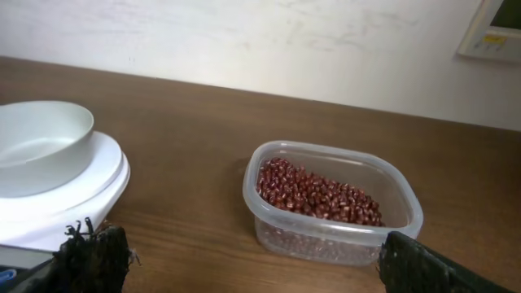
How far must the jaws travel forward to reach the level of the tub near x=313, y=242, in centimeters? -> 10
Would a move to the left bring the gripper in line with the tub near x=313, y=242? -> no
